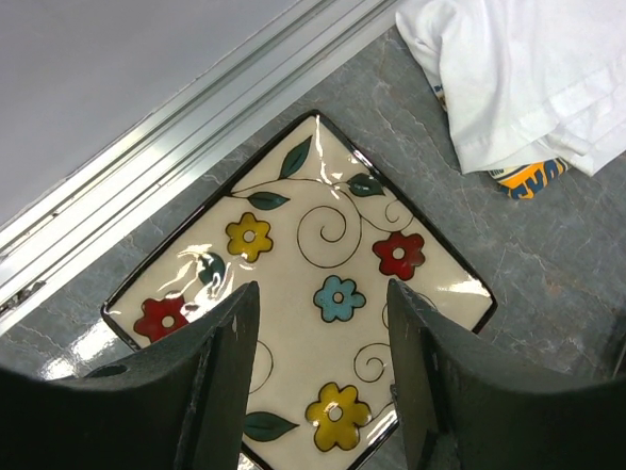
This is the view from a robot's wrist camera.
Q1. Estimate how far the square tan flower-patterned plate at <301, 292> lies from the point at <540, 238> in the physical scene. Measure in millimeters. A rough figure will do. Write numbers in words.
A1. Two hundred fourteen millimetres

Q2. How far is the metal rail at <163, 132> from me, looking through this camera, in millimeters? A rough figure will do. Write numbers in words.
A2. Three hundred ten millimetres

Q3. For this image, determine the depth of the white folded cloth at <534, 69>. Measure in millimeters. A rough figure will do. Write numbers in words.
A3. Three hundred thirteen millimetres

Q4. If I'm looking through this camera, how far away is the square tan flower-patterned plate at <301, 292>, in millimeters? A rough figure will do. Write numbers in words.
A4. Three hundred eleven millimetres

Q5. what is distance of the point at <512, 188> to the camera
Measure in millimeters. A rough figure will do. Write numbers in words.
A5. Three hundred thirty-one millimetres

